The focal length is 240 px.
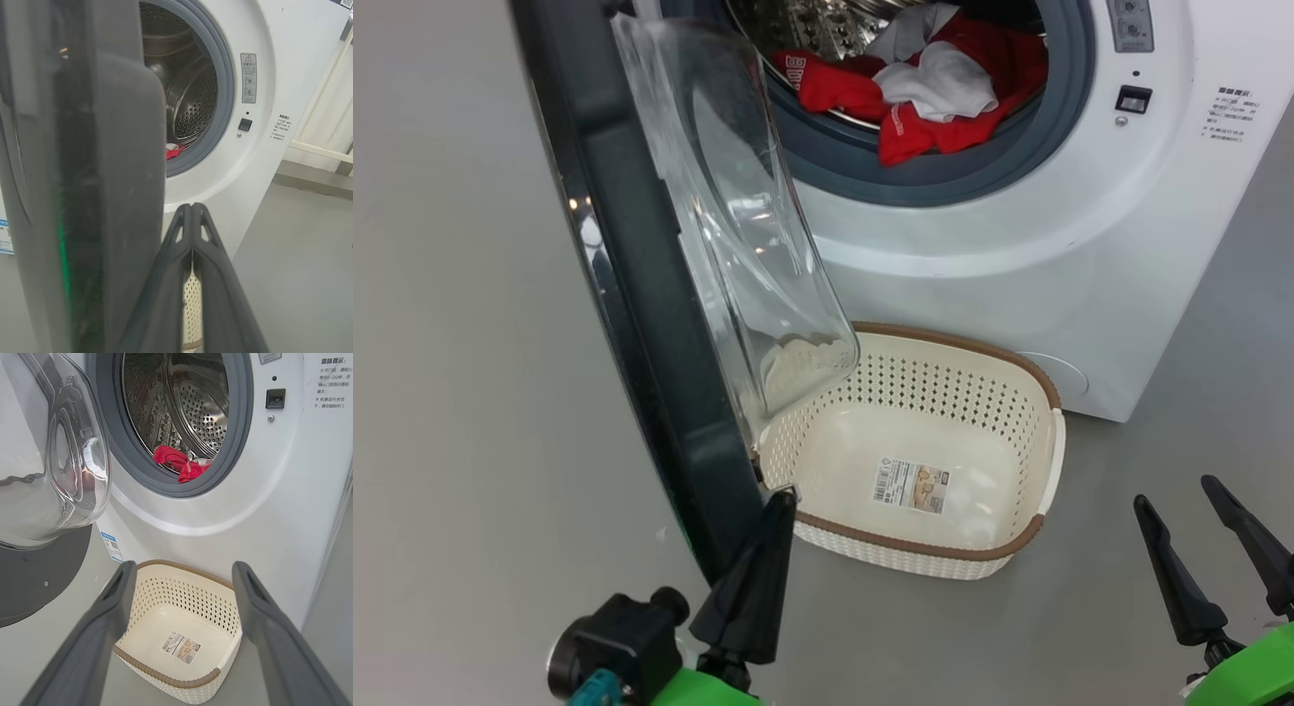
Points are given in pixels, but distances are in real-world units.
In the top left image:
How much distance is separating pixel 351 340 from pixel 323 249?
36.0 cm

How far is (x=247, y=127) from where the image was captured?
0.44 metres

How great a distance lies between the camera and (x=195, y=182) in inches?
19.96

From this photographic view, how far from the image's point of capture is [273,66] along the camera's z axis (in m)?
0.38

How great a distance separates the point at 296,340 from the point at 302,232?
491 mm

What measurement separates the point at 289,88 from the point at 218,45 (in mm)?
140

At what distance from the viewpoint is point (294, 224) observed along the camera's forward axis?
3.335ft

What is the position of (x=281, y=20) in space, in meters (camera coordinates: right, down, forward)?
(0.159, -0.236, 0.341)

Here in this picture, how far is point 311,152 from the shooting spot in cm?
140.6

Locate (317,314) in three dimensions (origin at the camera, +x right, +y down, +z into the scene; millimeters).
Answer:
(402, 395, 655)

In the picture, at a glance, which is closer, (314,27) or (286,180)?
(314,27)

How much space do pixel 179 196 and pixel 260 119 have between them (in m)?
0.23

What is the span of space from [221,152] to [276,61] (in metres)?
0.19

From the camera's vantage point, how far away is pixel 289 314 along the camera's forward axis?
0.64 metres

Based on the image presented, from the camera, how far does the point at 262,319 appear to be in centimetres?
60.3

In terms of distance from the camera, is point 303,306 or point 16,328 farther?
point 303,306

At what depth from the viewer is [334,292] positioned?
0.74 meters

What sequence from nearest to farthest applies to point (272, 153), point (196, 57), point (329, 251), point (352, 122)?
1. point (272, 153)
2. point (196, 57)
3. point (329, 251)
4. point (352, 122)

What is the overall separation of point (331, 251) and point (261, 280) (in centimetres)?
40.4

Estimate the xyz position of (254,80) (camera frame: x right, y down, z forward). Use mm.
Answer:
(134, -166, 401)

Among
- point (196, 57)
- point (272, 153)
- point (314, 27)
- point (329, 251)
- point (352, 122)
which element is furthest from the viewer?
point (352, 122)

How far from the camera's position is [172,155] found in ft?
1.67

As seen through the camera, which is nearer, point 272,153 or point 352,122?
point 272,153
